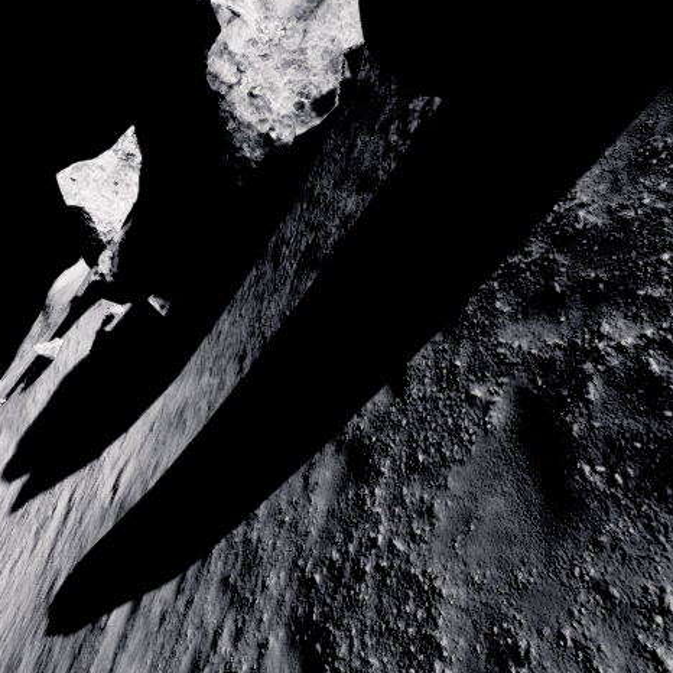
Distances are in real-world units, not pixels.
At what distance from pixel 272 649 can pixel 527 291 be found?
15.6 feet

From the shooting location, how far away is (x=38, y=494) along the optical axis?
22.3m

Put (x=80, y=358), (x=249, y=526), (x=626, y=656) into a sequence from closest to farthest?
(x=626, y=656)
(x=249, y=526)
(x=80, y=358)

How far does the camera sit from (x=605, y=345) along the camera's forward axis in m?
3.73

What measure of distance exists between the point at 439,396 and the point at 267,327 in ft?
25.2

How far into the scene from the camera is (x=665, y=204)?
3.98 metres

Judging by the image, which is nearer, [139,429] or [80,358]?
[139,429]

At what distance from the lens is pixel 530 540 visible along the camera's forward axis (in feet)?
10.8

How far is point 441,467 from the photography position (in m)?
4.44

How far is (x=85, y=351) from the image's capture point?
1212 inches

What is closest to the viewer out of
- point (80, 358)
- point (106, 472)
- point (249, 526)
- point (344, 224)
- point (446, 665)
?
point (446, 665)

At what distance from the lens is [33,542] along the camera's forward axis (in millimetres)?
18779

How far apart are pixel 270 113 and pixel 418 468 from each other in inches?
514

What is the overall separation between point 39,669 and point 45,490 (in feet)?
42.5

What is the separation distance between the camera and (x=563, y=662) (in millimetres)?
2727

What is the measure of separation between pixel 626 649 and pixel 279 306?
10.3 metres

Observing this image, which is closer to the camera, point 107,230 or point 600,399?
point 600,399

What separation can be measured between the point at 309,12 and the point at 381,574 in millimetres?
16529

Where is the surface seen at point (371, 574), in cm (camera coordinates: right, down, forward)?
(32, 230, 444)

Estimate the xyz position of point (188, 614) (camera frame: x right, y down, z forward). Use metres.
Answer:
(-2.43, 4.54, 7.15)

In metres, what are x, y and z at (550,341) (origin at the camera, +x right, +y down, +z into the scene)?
(1.81, 0.06, 4.21)

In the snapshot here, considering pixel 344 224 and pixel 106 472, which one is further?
pixel 106 472

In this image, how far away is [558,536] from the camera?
317cm
